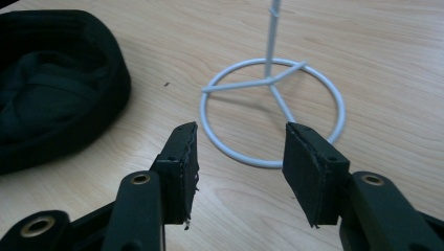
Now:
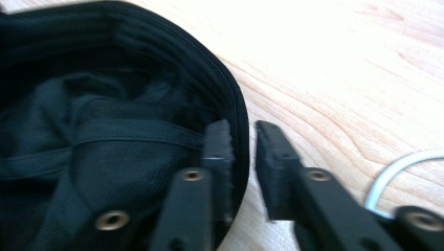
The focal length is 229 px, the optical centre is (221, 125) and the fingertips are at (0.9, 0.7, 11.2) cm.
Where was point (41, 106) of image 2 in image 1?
[23, 66]
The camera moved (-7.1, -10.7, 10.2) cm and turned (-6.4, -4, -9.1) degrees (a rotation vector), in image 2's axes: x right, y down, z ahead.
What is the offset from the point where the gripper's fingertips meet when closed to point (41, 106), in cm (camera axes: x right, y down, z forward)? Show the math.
Match in image 1: (23, 66)
Lens distortion: small
With the camera's turn undone = (23, 66) rotated by (6.4, 4, 9.1) degrees = (55, 13)
Shift in y = 13 − 106 = -93 px
Pixels from centre = 13 − 125 = -112 px
Depth = (focal length × move down − pixels from centre × move ahead) / shift = (229 × (-10.7) − (-112) × 10.2) / (-93) = (-2450.3 − (-1142.4)) / (-93) = -1307.9 / (-93) = 14.1 cm
Right of the camera ≈ -11.3 cm
Down from the camera ≈ -1.2 cm
From the fingertips = (right, down, depth) − fingertips = (-11.3, -1.2, 14.1) − (0.9, 0.7, 11.2) = (-12.2, -1.9, 2.9) cm
Would closing now pinch that exact spot? no
